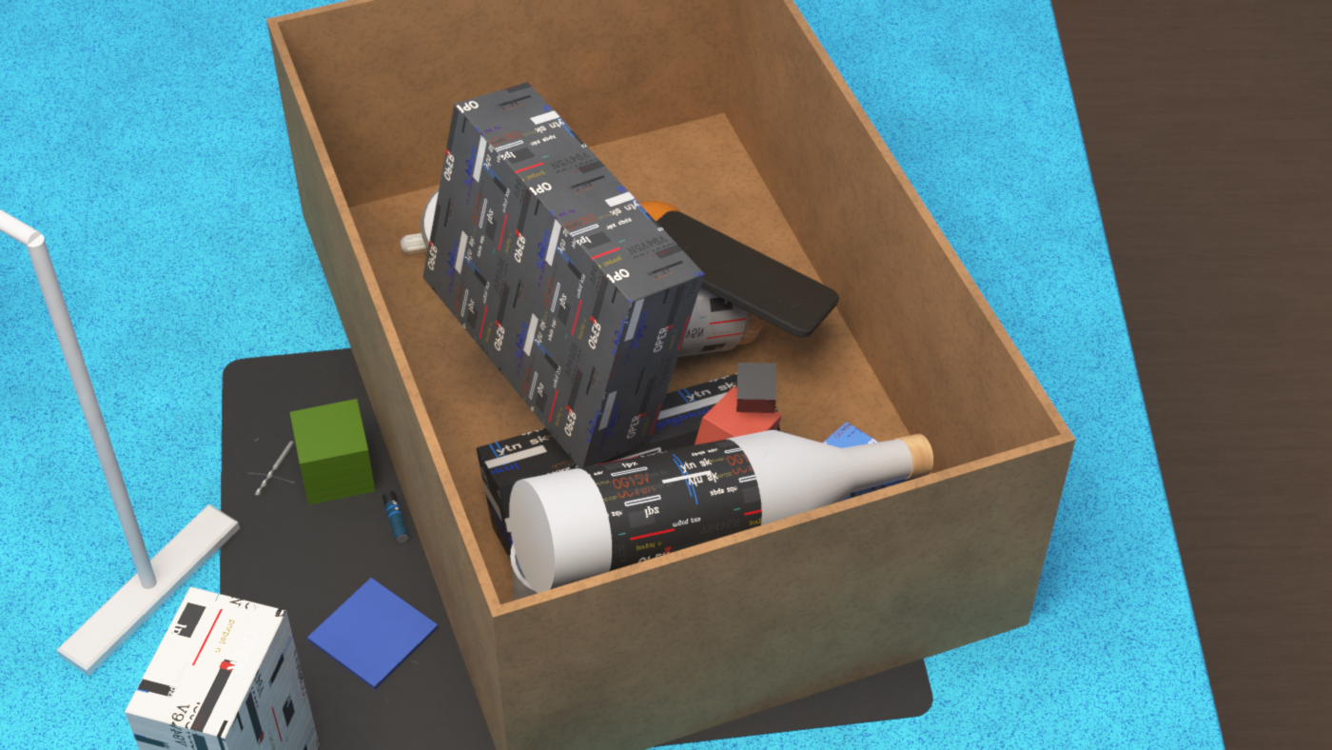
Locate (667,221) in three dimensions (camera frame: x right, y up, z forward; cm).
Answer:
(0.1, 12.4, 162.2)

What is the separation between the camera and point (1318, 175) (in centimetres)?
297.8

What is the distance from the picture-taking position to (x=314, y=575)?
4.966ft

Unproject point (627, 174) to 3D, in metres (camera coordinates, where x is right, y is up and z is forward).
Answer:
(-0.034, 0.178, 1.792)

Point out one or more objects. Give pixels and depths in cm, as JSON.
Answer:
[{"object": "phone", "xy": [752, 277], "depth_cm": 159.0}, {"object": "block", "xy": [332, 451], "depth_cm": 152.4}]

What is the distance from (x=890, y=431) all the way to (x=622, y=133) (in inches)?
15.83

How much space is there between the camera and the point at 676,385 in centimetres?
163.4

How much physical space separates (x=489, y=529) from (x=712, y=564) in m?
0.311

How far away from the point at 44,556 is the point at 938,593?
2.203ft

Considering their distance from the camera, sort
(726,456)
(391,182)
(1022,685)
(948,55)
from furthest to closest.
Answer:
(948,55) > (391,182) > (1022,685) > (726,456)

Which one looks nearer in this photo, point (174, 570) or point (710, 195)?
point (174, 570)

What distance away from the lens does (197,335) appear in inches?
65.74

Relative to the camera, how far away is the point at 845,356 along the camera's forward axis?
5.430 ft

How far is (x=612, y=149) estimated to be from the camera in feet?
5.946

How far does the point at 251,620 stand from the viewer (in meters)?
1.281

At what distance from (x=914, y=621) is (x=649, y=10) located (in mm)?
599

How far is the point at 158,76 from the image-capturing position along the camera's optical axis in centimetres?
187.7

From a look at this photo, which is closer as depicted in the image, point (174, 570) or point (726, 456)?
point (726, 456)
